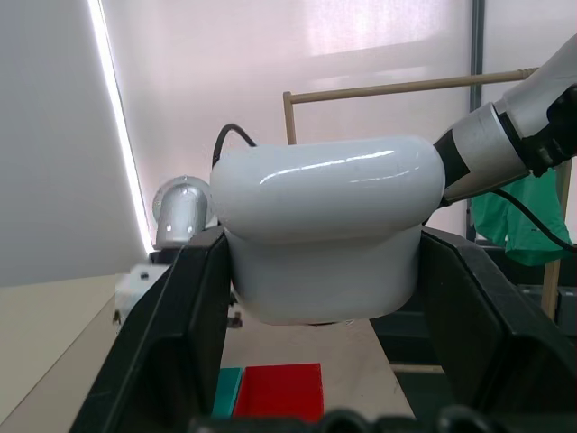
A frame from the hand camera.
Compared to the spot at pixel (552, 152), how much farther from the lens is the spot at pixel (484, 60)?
29.1 in.

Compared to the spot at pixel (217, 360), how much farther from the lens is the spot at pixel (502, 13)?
34.4 in.

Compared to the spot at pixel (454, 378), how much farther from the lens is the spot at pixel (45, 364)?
14.0 in.

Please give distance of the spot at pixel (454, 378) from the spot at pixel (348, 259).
1.3 in.

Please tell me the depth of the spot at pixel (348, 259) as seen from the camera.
3.4 in.

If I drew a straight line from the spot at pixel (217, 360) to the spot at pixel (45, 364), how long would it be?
18.6 in.

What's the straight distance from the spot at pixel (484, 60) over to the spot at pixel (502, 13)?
4.7 in.

